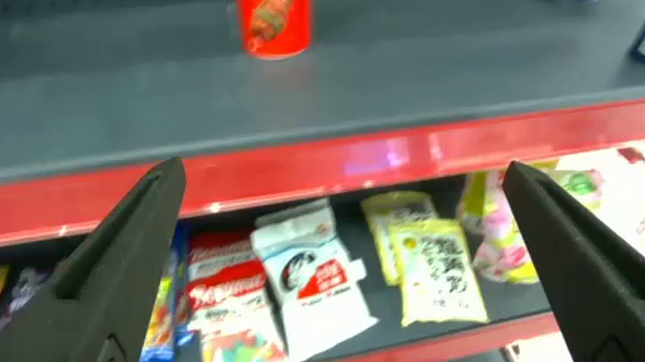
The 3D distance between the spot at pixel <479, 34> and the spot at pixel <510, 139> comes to 6.0 inches.
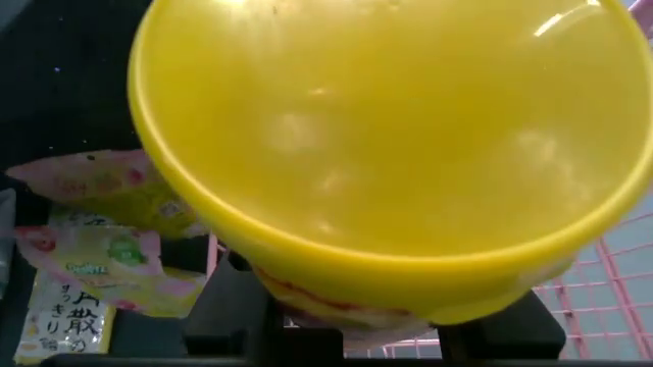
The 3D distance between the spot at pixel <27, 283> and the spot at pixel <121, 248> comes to 13.3 inches.
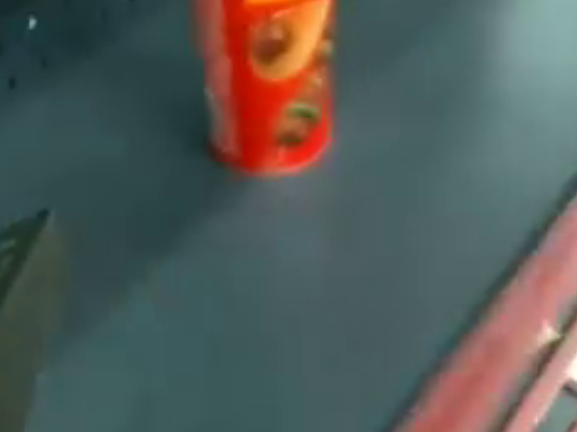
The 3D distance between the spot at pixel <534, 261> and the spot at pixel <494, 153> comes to 3.0 inches.
